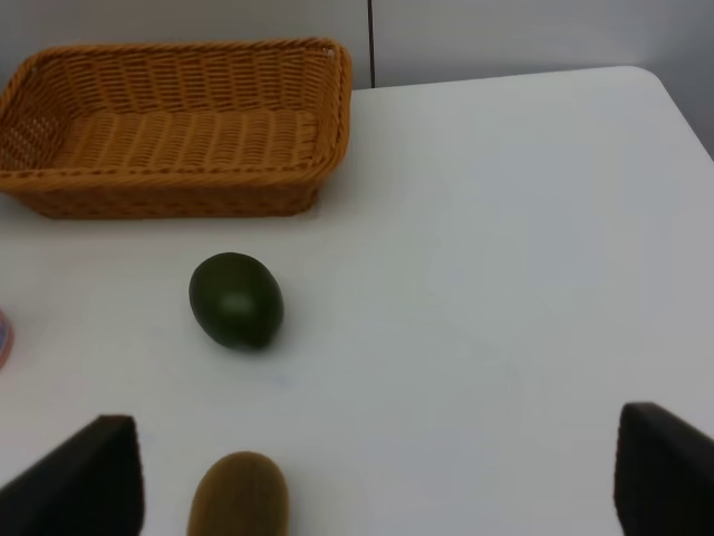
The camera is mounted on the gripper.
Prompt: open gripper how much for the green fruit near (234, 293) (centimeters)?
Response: That'd be about 6.0 centimeters.

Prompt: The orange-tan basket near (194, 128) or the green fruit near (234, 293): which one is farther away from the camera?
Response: It's the orange-tan basket.

